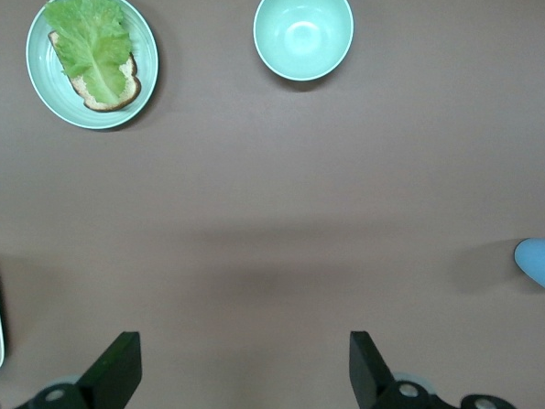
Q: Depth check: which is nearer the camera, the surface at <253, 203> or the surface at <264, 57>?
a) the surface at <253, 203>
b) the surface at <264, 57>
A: b) the surface at <264, 57>
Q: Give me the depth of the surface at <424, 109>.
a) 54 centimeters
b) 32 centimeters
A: a) 54 centimeters
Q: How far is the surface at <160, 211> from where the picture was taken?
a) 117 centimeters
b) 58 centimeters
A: b) 58 centimeters
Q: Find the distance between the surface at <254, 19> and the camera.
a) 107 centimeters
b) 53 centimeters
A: b) 53 centimeters
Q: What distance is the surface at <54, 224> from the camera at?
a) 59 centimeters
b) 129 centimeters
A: a) 59 centimeters
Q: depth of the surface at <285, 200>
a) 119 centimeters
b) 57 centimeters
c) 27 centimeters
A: b) 57 centimeters
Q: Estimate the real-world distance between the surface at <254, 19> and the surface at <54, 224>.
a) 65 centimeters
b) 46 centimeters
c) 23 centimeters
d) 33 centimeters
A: b) 46 centimeters
